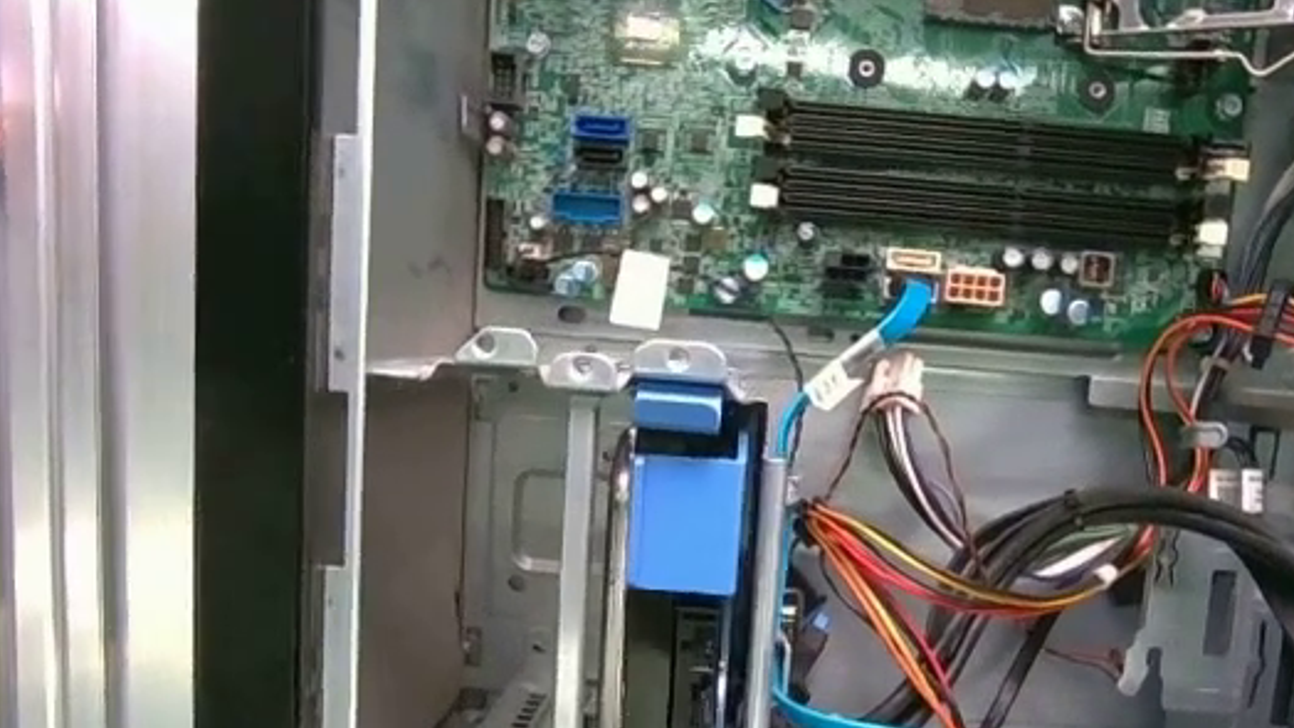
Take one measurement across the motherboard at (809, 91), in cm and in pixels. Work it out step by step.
Physical span ~ 24.3 cm
Edges: (491, 80), (1246, 107)
Span in pixels = sqrt((1246 - 491)**2 + (107 - 80)**2) = 755 px
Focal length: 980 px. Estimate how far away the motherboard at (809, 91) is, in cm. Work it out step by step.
Distance from the camera = focal length * physical span / span in pixels = 980 * 24.3 / 755 = 31.5 cm
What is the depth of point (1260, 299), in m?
0.30
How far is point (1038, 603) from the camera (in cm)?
27.9
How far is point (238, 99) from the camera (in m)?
0.16
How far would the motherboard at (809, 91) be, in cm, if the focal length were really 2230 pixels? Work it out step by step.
Distance from the camera = focal length * physical span / span in pixels = 2230 * 24.3 / 755 = 71.8 cm
